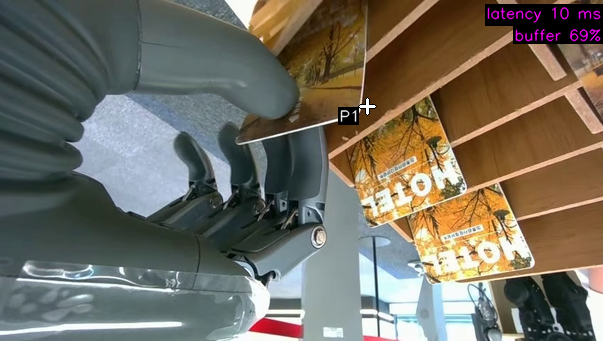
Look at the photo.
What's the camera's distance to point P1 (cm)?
15.1 cm.

